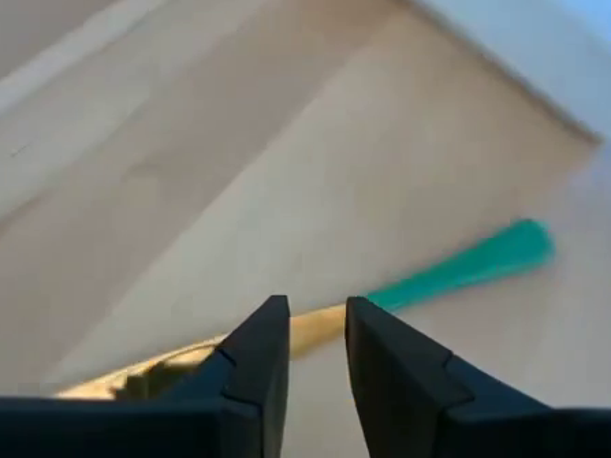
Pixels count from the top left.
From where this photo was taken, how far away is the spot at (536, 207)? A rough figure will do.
22 centimetres.
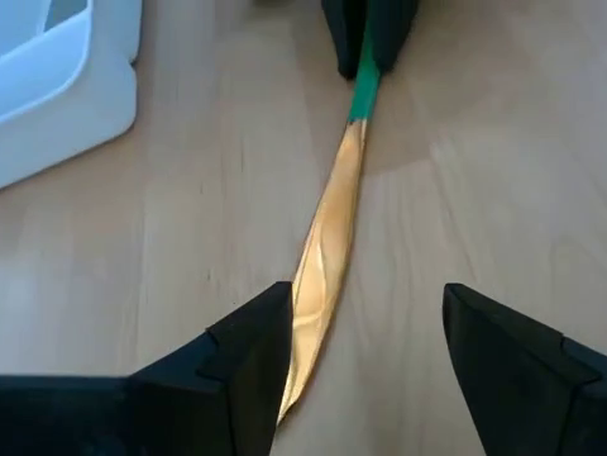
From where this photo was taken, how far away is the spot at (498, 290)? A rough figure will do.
13 centimetres.
